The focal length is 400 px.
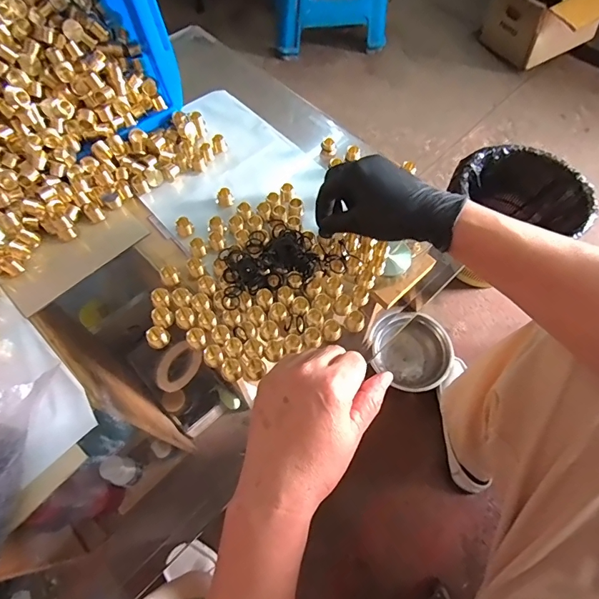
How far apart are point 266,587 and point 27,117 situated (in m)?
0.53

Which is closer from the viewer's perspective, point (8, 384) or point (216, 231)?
point (8, 384)

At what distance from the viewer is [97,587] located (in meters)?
0.69

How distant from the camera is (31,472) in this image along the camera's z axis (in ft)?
1.13

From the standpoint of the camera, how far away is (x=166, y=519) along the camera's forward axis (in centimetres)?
80.2

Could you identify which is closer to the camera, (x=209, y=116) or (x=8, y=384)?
(x=8, y=384)

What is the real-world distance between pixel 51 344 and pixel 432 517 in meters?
0.74

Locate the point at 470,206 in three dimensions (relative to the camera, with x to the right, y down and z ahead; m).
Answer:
(0.153, -0.083, 0.354)

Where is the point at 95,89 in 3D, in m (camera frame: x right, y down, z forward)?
(-0.240, -0.247, 0.467)

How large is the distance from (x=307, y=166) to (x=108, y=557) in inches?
29.79

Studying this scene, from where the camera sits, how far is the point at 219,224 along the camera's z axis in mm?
466

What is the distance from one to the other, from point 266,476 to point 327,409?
6.1 cm

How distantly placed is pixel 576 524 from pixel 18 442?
0.50 meters

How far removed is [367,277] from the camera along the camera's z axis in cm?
43.7

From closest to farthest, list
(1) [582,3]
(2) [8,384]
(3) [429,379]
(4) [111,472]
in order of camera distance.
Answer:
(2) [8,384], (4) [111,472], (3) [429,379], (1) [582,3]

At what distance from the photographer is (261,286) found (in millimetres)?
421

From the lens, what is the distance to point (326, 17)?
4.241 feet

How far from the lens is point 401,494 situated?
0.80 m

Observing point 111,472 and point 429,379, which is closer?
point 111,472

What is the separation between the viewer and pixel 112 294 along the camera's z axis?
81.1 cm

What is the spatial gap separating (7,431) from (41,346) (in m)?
0.15

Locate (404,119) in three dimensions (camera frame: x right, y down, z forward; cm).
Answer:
(33.6, -57.9, 127.2)

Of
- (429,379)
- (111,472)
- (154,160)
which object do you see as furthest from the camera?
(429,379)
